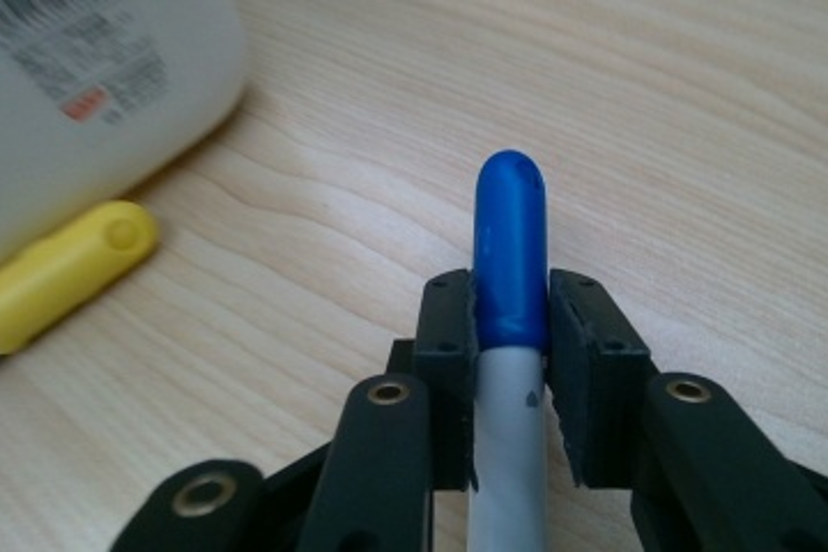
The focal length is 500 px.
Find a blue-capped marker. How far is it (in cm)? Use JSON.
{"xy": [511, 261], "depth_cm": 9.7}
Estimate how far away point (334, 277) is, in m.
0.137
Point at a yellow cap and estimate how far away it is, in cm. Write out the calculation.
Position in the image: (60, 270)
Edge pixels: (36, 239), (81, 303)
Span in pixels = sqrt((81 - 36)^2 + (303 - 239)^2) = 78 px
Real span: about 1.9 cm
Depth = focal length * real span / span in pixels = 500 * 1.9 / 78 = 12.2 cm
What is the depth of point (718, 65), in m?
0.172
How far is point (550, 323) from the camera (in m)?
0.094
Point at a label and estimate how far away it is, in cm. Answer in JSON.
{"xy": [86, 63], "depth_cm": 11.3}
